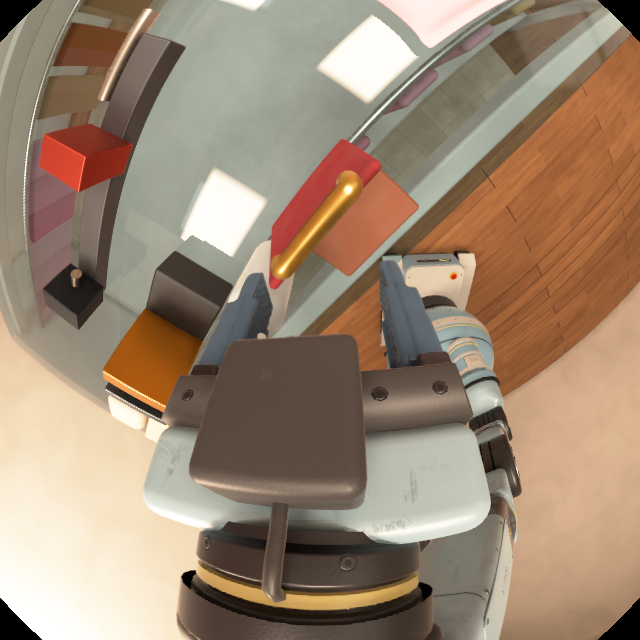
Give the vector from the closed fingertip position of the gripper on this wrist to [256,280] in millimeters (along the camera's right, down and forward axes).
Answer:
(-39, -1, -12)

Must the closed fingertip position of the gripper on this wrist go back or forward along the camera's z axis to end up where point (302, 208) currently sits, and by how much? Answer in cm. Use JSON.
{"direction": "forward", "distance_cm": 6.9}

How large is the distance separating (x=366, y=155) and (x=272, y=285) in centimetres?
13.4

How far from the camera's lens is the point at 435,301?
4.062 feet

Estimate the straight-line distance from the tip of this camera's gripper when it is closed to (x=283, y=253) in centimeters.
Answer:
4.0

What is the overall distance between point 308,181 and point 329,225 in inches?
5.19

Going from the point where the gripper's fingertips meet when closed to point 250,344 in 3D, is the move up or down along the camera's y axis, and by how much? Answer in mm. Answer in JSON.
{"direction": "down", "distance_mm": 27}

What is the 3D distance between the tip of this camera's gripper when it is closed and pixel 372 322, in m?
1.585

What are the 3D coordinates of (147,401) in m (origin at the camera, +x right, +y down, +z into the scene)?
(-0.265, 0.125, 0.316)

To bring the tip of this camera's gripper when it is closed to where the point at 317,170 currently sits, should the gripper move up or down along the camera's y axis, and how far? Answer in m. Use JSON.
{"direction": "up", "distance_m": 0.137}

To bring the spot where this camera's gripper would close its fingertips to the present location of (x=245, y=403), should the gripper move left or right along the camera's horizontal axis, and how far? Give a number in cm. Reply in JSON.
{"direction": "left", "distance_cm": 1.6}

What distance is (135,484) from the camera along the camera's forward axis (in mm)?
846

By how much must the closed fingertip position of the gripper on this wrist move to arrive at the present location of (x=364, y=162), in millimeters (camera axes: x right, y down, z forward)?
(30, -92, 1)

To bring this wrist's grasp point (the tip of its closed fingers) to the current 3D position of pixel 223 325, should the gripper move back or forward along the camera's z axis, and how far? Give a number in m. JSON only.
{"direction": "back", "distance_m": 0.041}

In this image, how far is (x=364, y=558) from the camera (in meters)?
0.034

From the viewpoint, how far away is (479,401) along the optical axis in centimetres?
71.8

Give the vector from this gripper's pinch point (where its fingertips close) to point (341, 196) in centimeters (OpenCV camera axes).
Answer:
(1.1, -5.2, -1.6)

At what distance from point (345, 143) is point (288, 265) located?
0.147 m

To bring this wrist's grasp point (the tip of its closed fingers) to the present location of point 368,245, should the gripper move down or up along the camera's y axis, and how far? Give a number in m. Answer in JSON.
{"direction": "up", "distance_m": 0.075}

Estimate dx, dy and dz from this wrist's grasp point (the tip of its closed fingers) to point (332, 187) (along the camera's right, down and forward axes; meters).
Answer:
(0.008, -0.085, 0.030)
